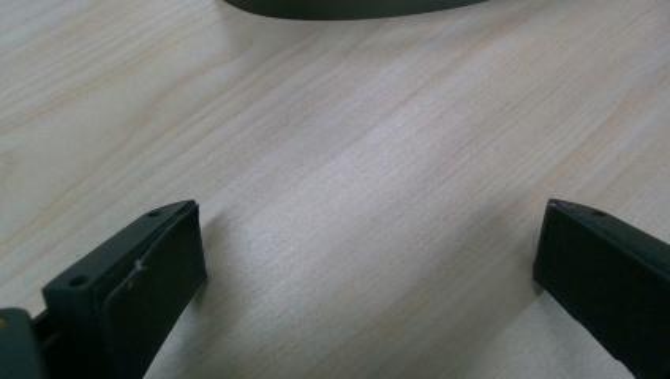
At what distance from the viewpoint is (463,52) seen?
0.119 metres

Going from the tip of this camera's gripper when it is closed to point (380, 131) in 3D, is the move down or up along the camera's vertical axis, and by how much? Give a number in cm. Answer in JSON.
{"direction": "up", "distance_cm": 2.5}

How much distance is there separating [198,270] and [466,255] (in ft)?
0.238

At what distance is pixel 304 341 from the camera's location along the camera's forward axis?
9.0 cm

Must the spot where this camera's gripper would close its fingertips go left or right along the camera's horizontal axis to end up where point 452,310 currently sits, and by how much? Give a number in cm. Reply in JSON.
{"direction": "right", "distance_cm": 2.2}

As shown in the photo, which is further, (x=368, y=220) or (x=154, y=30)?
(x=154, y=30)

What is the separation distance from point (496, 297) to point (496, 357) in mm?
15

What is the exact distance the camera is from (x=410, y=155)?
10.7 centimetres

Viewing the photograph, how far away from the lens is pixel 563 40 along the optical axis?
12.1 cm

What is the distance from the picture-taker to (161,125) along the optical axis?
109mm

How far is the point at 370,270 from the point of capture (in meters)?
0.096

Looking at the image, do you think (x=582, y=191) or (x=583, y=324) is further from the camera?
(x=582, y=191)

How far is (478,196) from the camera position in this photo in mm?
103

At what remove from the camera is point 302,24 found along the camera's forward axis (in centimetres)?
12.2

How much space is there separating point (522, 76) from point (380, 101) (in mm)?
50

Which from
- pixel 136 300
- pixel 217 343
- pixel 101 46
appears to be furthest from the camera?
pixel 101 46

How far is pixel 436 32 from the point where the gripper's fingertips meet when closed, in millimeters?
69

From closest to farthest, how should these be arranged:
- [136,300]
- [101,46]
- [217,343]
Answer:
[136,300]
[217,343]
[101,46]

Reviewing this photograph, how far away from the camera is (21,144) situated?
0.107m

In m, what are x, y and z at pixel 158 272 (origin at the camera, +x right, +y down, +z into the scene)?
(-0.034, 0.016, 0.067)

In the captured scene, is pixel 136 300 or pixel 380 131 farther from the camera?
pixel 380 131

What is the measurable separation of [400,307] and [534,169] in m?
0.060

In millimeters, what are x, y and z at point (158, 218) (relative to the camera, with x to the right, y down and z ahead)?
(-37, 6, 73)

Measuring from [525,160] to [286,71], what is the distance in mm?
82

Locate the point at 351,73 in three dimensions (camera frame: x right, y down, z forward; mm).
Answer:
(6, -39, 116)

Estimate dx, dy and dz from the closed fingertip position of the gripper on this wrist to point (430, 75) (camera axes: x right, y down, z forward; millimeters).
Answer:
(22, -45, 4)

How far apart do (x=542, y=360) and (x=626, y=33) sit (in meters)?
0.118
